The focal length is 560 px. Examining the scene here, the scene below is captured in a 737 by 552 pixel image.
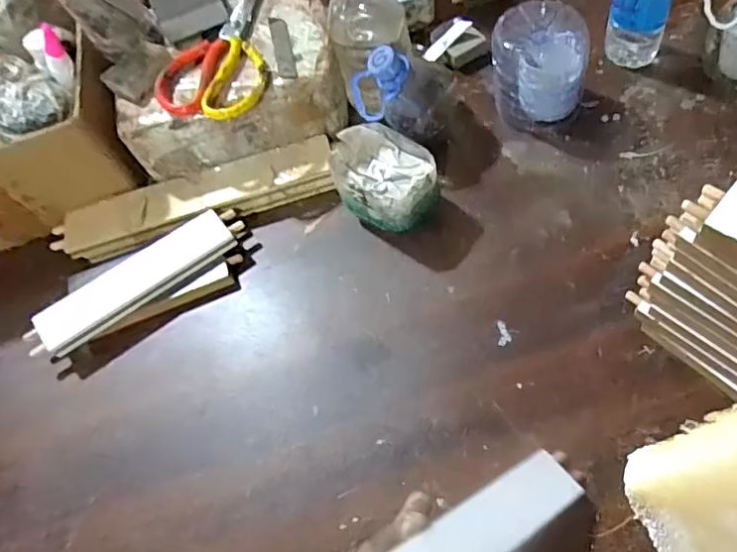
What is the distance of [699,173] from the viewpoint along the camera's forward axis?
0.55m

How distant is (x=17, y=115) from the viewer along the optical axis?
0.61 m

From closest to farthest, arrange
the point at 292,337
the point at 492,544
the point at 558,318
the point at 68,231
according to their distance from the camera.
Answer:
the point at 492,544
the point at 558,318
the point at 292,337
the point at 68,231

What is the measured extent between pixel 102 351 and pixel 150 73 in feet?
0.92

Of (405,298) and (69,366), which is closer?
(405,298)

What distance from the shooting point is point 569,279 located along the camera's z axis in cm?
53.0

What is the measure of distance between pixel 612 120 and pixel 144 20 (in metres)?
0.51

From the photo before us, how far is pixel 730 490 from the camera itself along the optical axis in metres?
0.18

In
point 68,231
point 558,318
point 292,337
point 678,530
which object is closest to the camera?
point 678,530

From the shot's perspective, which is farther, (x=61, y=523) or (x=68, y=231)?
(x=68, y=231)

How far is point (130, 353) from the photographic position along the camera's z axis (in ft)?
1.98

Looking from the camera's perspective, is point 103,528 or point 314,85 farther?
point 314,85

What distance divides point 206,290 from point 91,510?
0.711 ft

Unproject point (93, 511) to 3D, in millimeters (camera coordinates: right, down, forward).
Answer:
(-227, 203, 532)

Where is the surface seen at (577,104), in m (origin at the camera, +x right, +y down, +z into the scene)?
(0.245, -0.201, 0.630)

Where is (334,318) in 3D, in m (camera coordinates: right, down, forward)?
(-0.028, 0.042, 0.566)

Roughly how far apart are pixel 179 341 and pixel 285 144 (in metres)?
0.23

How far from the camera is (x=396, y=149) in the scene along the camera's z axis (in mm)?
599

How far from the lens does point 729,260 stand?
1.157 ft

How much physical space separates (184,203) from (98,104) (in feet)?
0.39

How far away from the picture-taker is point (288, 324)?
576 millimetres

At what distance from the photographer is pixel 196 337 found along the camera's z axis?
1.957 ft

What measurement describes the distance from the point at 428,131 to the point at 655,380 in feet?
1.14
